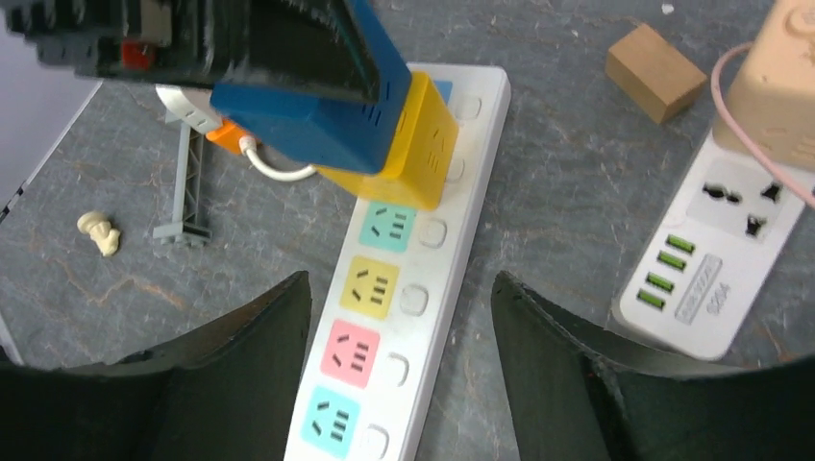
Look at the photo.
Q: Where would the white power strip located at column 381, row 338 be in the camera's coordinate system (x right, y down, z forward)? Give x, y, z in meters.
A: (-0.015, 0.064, 0.249)
